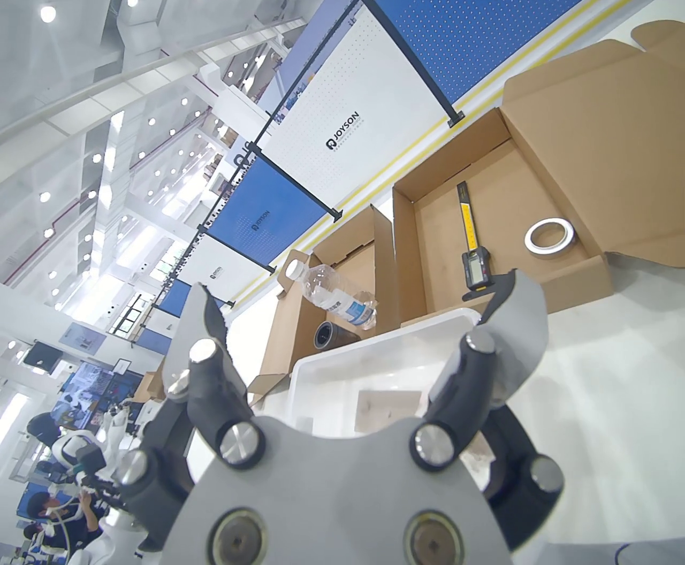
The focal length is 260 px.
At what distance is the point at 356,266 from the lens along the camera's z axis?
0.592 metres

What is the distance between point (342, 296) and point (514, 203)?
0.284 m

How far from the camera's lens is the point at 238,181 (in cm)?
257.5

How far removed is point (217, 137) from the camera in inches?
188.14

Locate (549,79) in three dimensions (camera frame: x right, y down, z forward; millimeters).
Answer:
(309, -287, 350)

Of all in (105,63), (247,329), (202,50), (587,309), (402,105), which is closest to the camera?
(587,309)

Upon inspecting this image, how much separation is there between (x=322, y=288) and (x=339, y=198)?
2.381 meters

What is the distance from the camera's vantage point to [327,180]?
247.0cm

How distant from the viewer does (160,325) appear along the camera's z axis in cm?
545.9

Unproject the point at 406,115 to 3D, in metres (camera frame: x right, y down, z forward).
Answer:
(0.503, -1.204, 1.921)

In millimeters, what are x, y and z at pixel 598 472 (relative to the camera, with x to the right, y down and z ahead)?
(206, 159, 182)

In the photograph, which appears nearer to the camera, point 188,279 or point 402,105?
point 402,105

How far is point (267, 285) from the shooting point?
149.24 inches

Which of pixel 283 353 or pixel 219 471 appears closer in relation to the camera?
pixel 219 471

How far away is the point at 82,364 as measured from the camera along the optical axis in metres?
4.594

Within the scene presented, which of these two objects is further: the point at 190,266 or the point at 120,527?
the point at 190,266

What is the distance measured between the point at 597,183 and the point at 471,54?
188.7 centimetres

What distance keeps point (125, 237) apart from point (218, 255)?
324.5cm

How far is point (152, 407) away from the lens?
7.532 feet

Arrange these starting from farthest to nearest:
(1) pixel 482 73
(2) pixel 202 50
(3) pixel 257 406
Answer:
(2) pixel 202 50
(1) pixel 482 73
(3) pixel 257 406

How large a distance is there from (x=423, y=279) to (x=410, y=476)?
15.29 inches

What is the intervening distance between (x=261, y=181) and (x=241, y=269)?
6.001 feet

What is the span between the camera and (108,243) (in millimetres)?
5115
